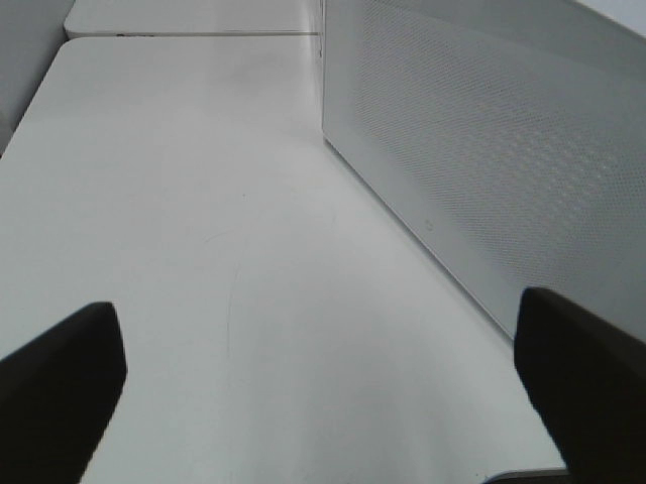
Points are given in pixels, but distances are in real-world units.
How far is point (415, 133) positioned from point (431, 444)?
216 millimetres

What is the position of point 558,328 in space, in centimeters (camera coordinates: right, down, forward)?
(4.9, 2.2, 10.3)

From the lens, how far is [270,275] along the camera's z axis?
40.6cm

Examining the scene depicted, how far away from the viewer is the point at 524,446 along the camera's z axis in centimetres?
32.1

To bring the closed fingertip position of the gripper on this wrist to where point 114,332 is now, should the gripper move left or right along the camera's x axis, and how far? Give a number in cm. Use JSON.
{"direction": "left", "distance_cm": 4.9}

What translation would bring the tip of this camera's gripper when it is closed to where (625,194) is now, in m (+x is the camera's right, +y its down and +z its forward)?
(0.149, -0.044, 0.125)

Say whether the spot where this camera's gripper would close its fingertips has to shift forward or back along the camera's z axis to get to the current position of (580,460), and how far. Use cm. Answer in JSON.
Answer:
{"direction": "back", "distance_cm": 2.2}

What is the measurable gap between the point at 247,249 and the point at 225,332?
0.260ft

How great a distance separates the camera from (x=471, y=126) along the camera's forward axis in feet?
1.058

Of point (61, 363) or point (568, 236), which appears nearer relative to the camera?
point (61, 363)

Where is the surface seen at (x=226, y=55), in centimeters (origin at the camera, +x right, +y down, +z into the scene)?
(-11.9, -20.7, 63.1)

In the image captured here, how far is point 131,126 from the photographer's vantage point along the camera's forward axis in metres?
0.534

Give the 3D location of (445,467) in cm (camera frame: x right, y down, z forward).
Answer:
(7.7, 15.4, 31.2)

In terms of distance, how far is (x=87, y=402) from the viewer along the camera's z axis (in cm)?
10.4

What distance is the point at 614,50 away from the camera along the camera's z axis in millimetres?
225

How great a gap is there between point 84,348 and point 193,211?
1.175 feet

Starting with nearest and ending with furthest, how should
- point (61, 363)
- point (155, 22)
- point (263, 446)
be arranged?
1. point (61, 363)
2. point (263, 446)
3. point (155, 22)

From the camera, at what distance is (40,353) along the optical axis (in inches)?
3.65

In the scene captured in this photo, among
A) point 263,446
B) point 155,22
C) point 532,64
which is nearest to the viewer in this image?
point 532,64

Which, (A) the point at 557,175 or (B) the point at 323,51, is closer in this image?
(A) the point at 557,175

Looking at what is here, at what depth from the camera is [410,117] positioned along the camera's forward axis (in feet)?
1.233

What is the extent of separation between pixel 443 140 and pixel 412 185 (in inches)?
2.53

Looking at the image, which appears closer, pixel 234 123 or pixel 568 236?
pixel 568 236

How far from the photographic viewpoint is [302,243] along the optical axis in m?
0.429

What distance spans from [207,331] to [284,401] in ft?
0.262

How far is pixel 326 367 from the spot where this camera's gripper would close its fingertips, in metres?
0.244

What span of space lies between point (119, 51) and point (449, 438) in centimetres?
57.8
